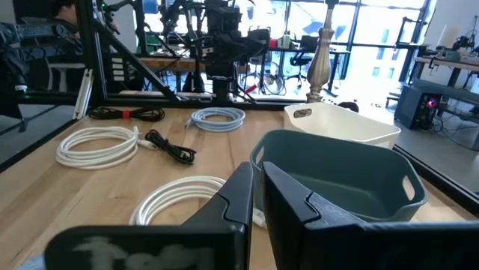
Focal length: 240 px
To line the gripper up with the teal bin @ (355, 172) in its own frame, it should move 0.174 m right and 0.139 m down.
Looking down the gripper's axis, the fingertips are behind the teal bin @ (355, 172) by 0.244 m.
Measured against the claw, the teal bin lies right.
